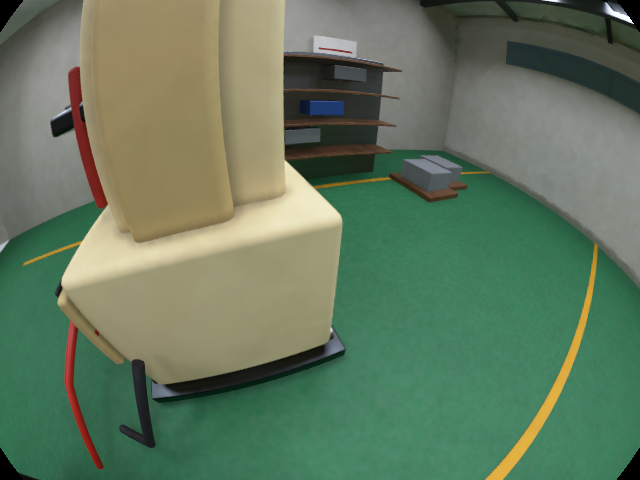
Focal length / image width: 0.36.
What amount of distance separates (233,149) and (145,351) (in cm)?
84.4

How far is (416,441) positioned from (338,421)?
417 mm

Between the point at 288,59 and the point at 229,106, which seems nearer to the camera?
the point at 229,106

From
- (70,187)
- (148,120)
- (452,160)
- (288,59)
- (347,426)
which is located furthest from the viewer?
(452,160)

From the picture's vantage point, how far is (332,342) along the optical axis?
1173 mm

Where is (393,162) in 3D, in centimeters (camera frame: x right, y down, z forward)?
(145.0, -152.9, 420.4)

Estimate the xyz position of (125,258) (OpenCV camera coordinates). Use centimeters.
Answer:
(-55.3, 5.3, 48.8)

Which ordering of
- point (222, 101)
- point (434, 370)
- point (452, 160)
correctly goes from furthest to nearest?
point (452, 160)
point (434, 370)
point (222, 101)

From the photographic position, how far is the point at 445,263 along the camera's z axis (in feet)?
6.019

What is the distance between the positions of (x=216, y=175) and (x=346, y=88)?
2.887m

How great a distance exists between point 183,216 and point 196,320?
1.190 feet

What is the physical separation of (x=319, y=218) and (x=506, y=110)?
6087 mm

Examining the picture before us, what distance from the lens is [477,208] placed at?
2.799 meters

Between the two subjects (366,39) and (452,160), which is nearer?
(366,39)

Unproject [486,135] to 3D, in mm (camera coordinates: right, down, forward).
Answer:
(4241, -2661, 4354)

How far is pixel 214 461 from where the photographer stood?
24.97 inches

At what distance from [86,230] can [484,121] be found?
838.1cm

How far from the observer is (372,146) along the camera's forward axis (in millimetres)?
3191

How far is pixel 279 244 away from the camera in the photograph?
649 mm

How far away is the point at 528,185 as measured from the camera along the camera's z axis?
3663 mm

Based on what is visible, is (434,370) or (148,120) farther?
(434,370)

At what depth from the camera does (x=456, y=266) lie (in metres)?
1.802

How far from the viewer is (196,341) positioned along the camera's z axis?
29.08 inches
